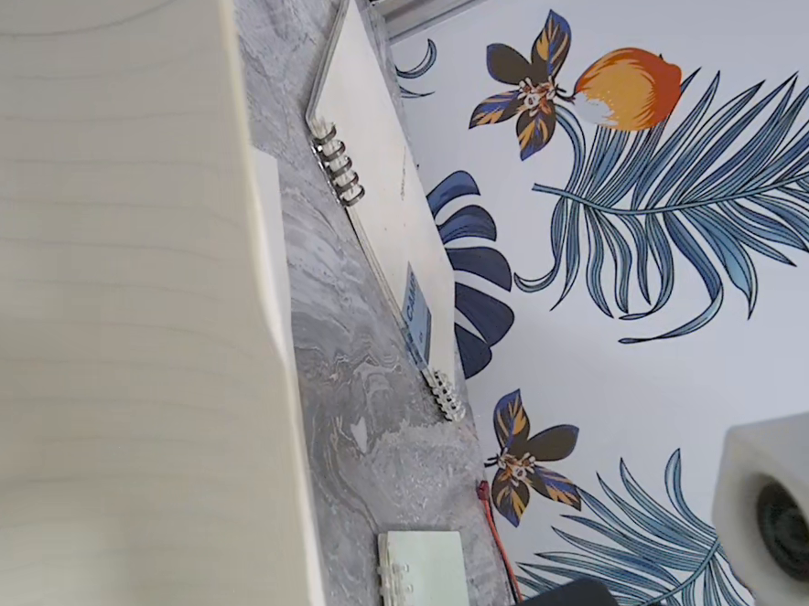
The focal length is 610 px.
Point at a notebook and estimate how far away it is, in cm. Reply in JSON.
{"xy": [338, 127], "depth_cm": 35.5}
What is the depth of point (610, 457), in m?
0.62
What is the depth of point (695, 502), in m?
0.60
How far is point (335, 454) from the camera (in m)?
0.30
